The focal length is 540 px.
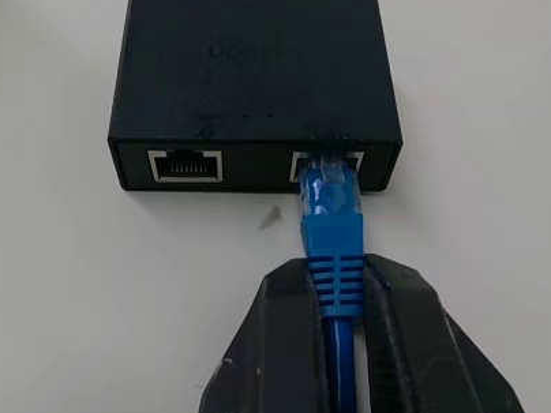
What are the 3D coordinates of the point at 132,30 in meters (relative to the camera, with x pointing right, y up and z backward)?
(-0.028, 0.035, -0.108)

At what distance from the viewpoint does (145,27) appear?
0.109 metres

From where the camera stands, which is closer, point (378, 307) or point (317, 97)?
point (378, 307)

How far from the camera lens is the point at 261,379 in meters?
0.062

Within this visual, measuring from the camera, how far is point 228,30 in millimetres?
111

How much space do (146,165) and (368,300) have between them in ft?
0.163

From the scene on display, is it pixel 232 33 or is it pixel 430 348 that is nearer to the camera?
pixel 430 348

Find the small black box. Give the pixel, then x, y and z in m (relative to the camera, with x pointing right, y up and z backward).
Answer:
(255, 83), at (-0.004, 0.024, -0.104)

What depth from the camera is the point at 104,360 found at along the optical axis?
0.313ft

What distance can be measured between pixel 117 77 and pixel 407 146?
0.211ft

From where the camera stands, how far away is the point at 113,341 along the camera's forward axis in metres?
0.097

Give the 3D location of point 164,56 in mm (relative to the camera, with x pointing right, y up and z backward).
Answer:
(-22, 29, -106)

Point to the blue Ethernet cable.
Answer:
(330, 228)

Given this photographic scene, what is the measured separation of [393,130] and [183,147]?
40 millimetres

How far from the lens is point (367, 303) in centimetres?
8.3

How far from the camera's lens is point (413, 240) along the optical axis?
11.2cm

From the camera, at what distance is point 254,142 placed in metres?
0.099
